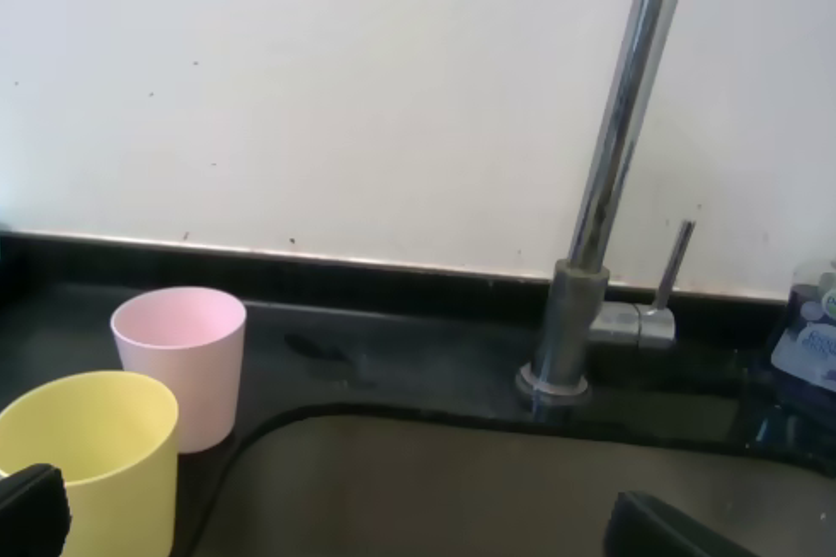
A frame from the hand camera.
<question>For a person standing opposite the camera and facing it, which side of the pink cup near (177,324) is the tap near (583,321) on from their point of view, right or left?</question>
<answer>Left</answer>
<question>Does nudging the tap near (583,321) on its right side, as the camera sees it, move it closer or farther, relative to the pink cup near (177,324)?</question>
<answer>Closer</answer>
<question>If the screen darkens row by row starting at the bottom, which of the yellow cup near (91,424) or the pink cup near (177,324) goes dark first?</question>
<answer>The yellow cup</answer>
